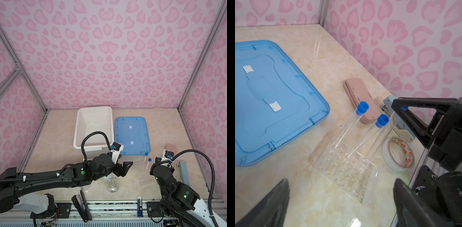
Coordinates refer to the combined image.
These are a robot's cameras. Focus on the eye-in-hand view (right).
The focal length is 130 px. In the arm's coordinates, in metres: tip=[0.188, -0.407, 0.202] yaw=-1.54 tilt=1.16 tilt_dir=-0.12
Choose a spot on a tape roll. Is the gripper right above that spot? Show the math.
Tape roll: pixel (399, 153)
Going straight down, the gripper lands at: (304, 206)
Gap right in the image: about 0.257 m
Gap up in the image: about 0.125 m
Image right, in the arm's axes = (cos(yaw), sin(yaw)) = (cos(-1.54), sin(-1.54)) = (0.031, -1.000)
Image up, in the arm's axes = (-sin(yaw), cos(yaw)) = (1.000, 0.031)
Move = gap right * image right + gap up * image up = 0.257 * (0.031, -1.000) + 0.125 * (1.000, 0.031) = (0.133, -0.253) m
Target = tip + move = (0.188, -0.407) + (0.133, -0.253) = (0.321, -0.660) m
Length of the move = sqrt(0.133^2 + (-0.253)^2) = 0.286 m
Lined up (within 0.02 m)? 0.286 >= 0.02, so no
